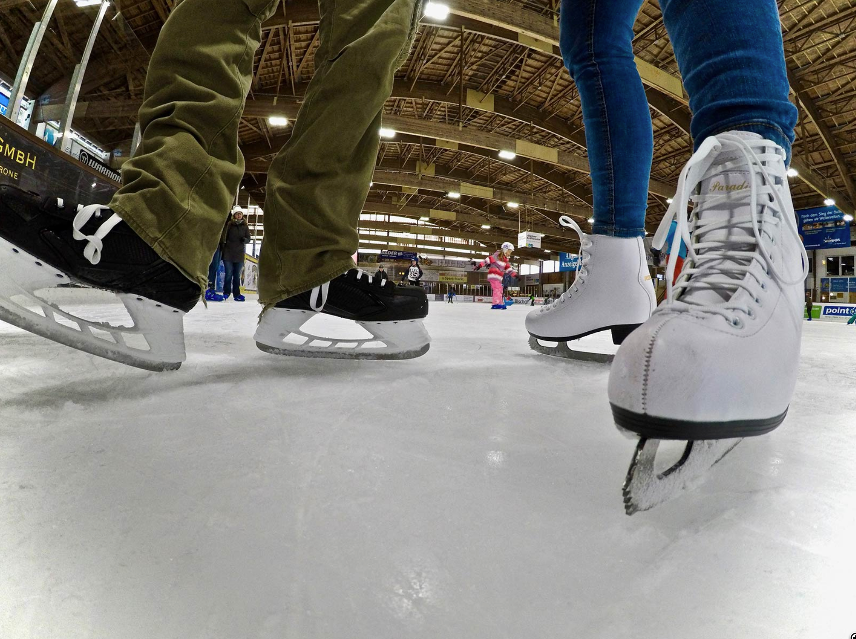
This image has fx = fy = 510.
narrower than 9 inches, the white leather boot of skate at (x=717, y=317)? -> Yes
How much length does the black hockey skate at (x=353, y=304) have? -> Best guess, 9.5 inches.
Okay, and how long is the ice skate blade at (x=313, y=345)? -> I'd say 10.0 inches.
Depth check: which is nearer the camera, the white leather boot of skate at (x=717, y=317) or the black hockey skate at (x=353, y=304)? -> Looks like the white leather boot of skate.
i need the depth for the black rubber sole of skate at (x=692, y=428) -> That's 12.6 inches.
